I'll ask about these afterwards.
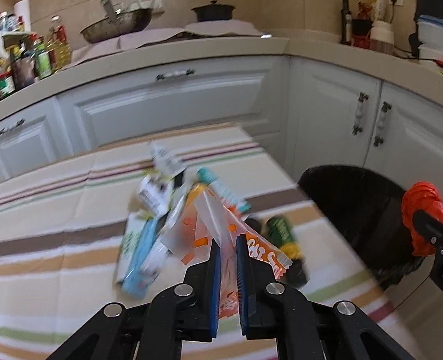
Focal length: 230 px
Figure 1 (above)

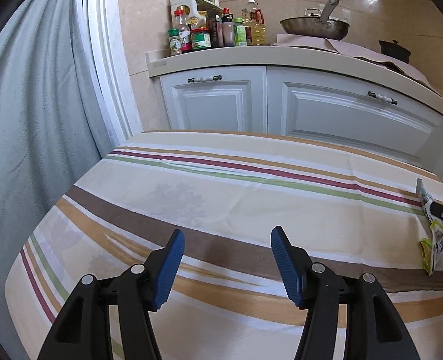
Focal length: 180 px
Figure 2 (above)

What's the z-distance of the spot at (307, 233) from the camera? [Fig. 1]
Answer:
21.4 cm
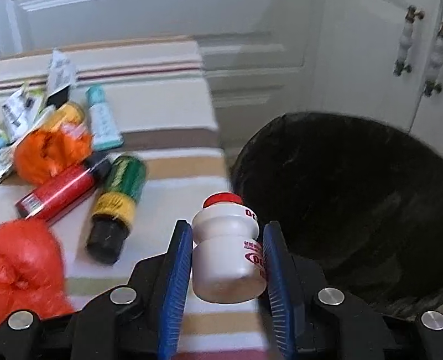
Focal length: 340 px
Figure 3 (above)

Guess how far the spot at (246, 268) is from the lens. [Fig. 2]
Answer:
14.2 cm
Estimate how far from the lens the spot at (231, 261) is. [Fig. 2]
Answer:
14.9 cm
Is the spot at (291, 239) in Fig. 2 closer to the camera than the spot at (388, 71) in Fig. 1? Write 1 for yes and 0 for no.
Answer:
1
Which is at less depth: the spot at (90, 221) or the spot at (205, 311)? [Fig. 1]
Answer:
the spot at (205, 311)
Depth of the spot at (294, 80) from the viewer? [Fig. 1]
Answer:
73.5 cm
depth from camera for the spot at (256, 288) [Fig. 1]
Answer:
8.0 cm
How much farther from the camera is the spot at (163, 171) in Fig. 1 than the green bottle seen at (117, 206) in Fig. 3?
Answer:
12.0 cm
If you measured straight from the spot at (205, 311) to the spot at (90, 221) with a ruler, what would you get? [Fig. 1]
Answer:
23.5 cm
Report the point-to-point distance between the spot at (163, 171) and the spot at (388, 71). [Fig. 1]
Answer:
49.1 cm
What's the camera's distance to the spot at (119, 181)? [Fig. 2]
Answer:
26.6 cm
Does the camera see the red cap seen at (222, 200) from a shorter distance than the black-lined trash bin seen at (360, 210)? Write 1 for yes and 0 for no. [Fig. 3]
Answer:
1
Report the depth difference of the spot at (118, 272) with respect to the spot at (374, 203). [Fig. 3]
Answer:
-25.6 cm
